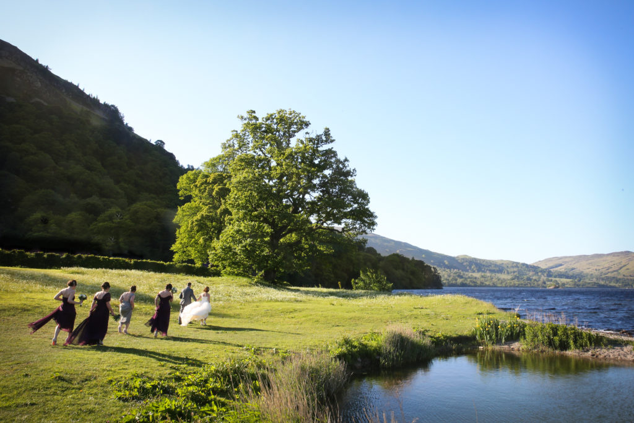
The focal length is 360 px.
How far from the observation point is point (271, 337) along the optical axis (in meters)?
17.1

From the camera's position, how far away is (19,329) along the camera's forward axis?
1380 centimetres

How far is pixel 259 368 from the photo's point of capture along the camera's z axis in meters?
12.0

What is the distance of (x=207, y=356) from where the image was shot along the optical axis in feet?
41.7

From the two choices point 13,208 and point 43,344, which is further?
point 13,208

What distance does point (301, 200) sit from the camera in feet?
147

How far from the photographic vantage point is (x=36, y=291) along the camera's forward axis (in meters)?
21.7

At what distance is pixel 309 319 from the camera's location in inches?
930

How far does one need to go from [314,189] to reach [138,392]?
1438 inches

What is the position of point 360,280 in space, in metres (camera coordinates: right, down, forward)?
(6.78, 10.93, 56.97)

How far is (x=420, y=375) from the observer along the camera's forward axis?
54.3 feet

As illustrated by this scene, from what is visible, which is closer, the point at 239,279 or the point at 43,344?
the point at 43,344

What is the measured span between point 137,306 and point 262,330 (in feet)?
27.8

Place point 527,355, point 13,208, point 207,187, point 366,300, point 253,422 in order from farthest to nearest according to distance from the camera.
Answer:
1. point 13,208
2. point 207,187
3. point 366,300
4. point 527,355
5. point 253,422

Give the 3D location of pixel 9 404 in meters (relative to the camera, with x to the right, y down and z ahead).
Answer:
(-6.45, 4.04, 7.59)

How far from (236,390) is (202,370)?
4.04ft

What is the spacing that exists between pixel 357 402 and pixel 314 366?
6.91ft

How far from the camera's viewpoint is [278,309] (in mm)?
26766

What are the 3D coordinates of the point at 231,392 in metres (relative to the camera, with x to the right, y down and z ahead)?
(-2.49, 5.28, 10.52)

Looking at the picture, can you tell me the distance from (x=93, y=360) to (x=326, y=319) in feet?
49.9

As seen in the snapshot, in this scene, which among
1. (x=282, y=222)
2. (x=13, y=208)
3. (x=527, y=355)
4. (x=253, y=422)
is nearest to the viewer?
(x=253, y=422)

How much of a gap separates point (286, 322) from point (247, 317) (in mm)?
2985

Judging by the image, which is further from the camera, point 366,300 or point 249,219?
point 249,219
